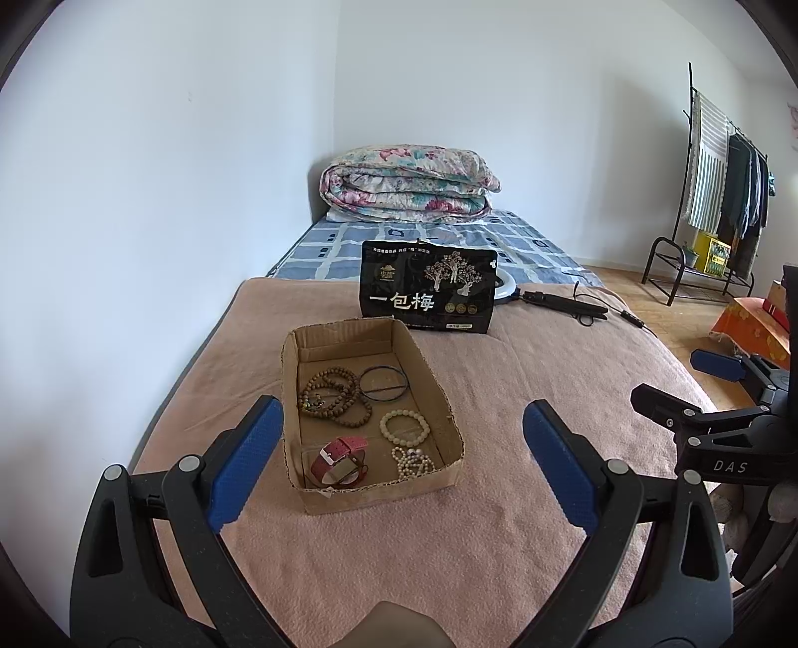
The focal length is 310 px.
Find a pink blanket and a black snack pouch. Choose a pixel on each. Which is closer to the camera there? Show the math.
Pink blanket: pixel (449, 549), depth ≈ 23.0 cm
Black snack pouch: pixel (429, 294), depth ≈ 53.0 cm
Comparison: 23.0 < 53.0
Closer: pink blanket
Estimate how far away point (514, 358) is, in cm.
48.6
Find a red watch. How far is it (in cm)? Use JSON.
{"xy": [339, 456], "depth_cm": 25.7}
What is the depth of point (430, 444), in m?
0.333
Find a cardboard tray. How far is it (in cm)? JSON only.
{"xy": [324, 491], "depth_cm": 22.1}
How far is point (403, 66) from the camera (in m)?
1.250
